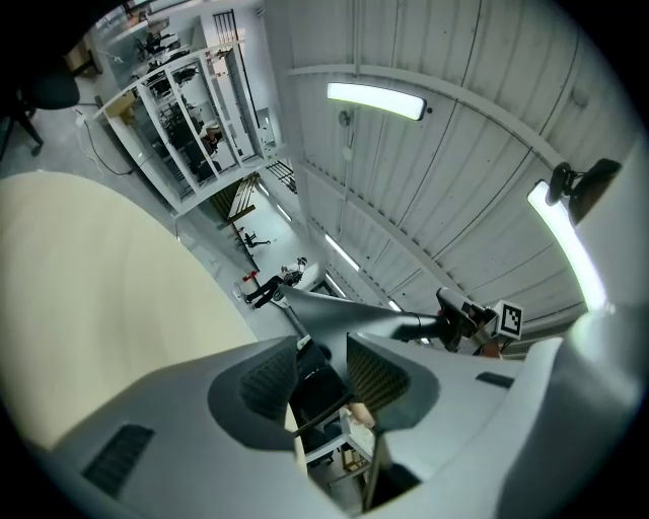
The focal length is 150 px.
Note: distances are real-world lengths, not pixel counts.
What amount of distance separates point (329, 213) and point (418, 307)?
10.419ft

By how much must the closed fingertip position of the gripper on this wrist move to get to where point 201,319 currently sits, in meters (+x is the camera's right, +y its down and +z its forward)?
(-0.466, 0.172, 0.355)

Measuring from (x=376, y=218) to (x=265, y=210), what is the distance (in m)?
4.71

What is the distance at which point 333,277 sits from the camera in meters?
5.69

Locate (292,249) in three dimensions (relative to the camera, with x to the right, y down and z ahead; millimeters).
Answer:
(-1102, -356, 5348)

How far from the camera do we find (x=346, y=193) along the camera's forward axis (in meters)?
2.67

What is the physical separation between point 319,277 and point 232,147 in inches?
187.46

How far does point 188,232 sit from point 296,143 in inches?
111.55

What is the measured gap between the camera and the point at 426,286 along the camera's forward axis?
249.7cm

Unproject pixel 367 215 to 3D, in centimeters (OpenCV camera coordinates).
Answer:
(73.3, -74.8, 246.8)

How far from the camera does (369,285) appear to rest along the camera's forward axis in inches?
164.29

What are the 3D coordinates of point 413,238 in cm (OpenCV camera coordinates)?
(139.2, -33.1, 218.9)

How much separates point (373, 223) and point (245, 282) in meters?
3.68

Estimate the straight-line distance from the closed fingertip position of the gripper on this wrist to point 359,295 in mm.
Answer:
5880

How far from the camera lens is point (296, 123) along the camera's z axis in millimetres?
2476

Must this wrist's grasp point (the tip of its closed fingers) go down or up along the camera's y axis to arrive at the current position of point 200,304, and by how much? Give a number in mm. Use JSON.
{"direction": "down", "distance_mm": 128}

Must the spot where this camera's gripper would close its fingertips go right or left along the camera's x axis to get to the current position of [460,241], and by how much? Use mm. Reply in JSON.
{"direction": "right", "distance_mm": 1692}

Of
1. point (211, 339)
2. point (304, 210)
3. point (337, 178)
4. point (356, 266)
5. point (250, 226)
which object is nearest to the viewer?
point (211, 339)

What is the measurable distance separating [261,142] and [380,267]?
135.28 inches

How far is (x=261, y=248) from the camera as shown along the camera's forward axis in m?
5.30

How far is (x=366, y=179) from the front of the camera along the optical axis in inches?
88.96

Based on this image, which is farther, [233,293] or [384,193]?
[233,293]

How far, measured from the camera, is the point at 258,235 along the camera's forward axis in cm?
538.9

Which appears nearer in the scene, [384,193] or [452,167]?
[452,167]

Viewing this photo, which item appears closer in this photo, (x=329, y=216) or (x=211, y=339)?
(x=211, y=339)

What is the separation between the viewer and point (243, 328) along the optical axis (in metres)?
0.75

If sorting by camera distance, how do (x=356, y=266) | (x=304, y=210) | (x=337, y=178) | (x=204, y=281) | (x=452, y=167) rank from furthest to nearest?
(x=304, y=210)
(x=356, y=266)
(x=337, y=178)
(x=452, y=167)
(x=204, y=281)
